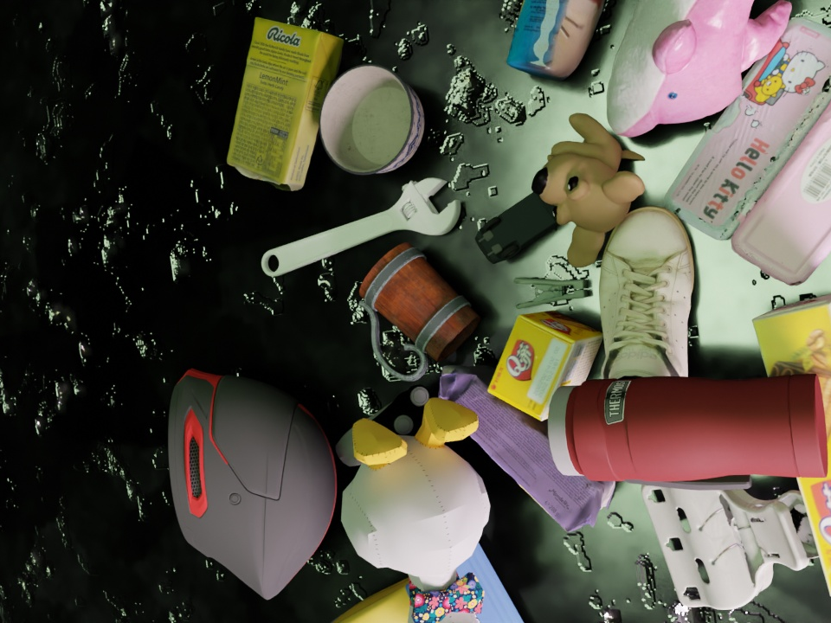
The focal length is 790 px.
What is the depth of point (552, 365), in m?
0.741
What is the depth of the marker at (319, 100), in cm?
91.9
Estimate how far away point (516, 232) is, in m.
0.790
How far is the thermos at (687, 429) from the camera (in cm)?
63.7
